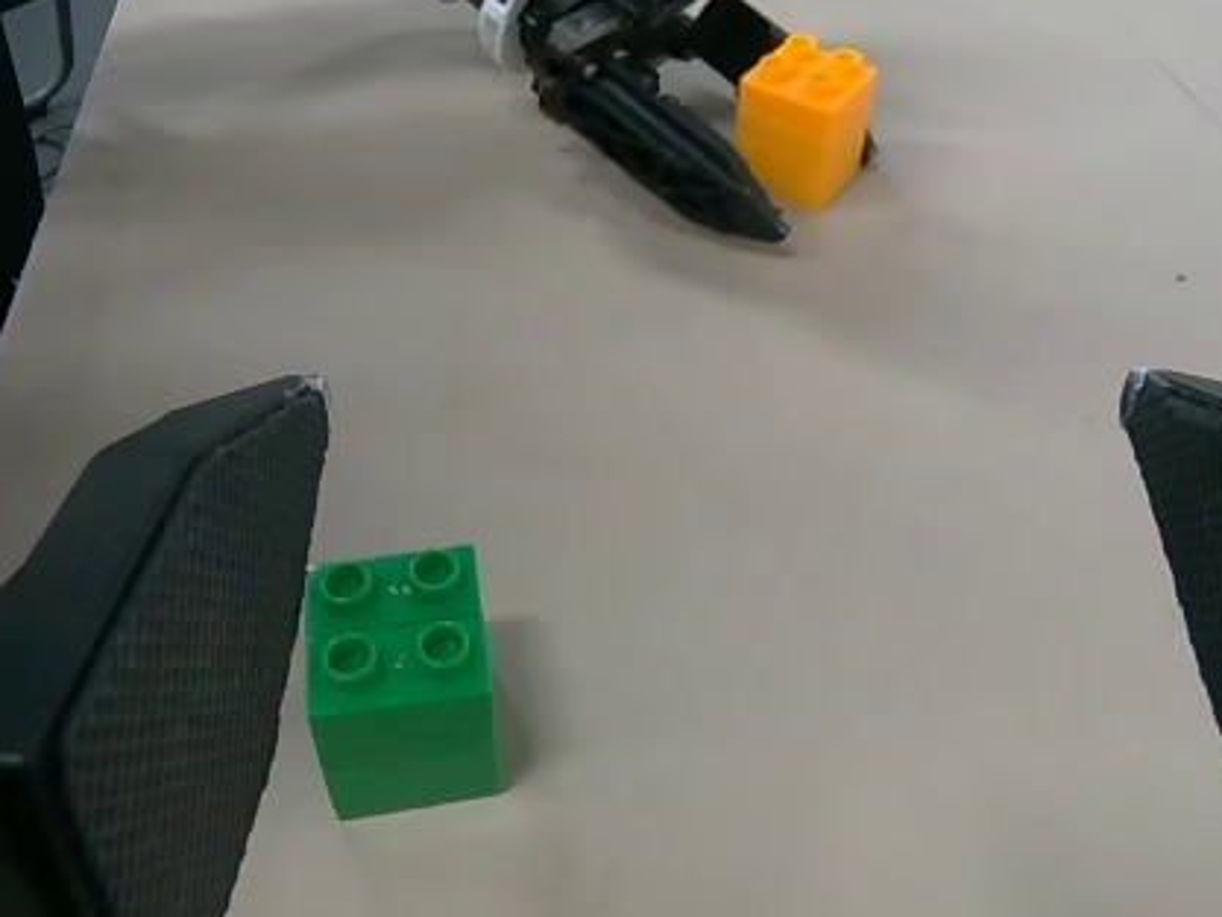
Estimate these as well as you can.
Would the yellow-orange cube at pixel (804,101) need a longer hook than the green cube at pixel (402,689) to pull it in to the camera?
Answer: Yes.
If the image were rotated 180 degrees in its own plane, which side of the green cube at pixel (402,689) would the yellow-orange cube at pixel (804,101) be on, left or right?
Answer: Left.
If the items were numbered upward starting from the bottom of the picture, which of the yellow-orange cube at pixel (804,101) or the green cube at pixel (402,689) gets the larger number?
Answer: The yellow-orange cube.
